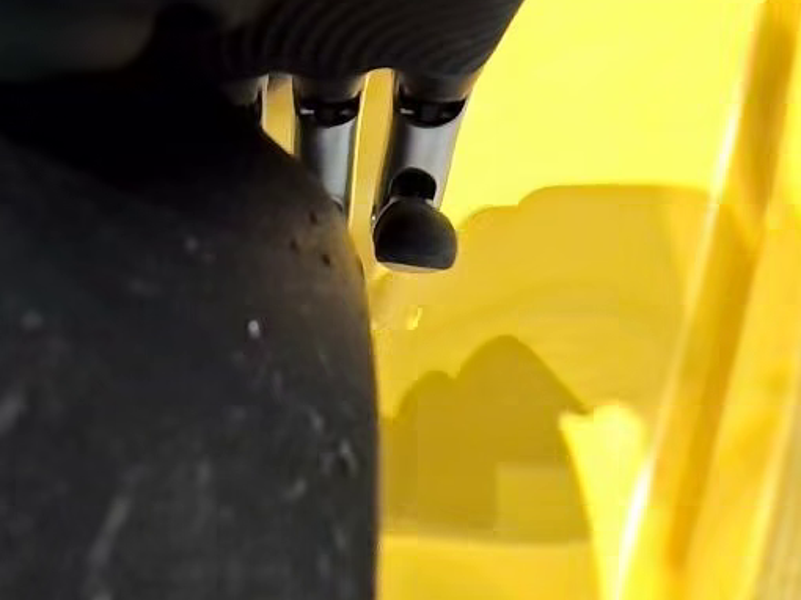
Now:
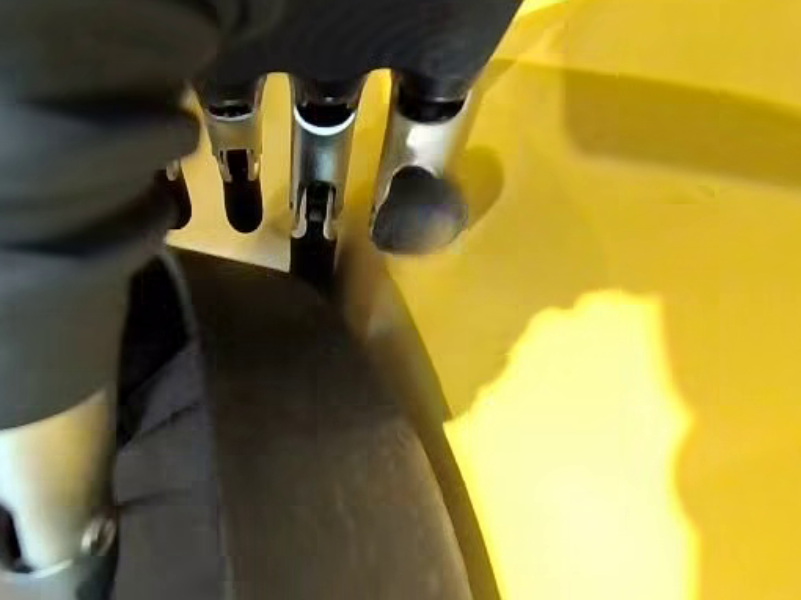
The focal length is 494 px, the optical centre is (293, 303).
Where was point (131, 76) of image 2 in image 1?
on the gripper
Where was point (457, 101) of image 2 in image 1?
on the gripper
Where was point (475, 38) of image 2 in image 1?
on the gripper
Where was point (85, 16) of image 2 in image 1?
on the gripper
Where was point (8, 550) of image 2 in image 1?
on the gripper
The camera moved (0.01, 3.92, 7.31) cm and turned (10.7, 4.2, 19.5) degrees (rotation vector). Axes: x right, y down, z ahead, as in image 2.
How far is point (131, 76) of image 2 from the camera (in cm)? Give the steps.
Same point in image 1: it moves with the camera, so can't triangulate
Depth ≈ 4.9 cm
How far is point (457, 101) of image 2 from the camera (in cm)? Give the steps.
Same point in image 1: it moves with the camera, so can't triangulate
Depth ≈ 9.4 cm
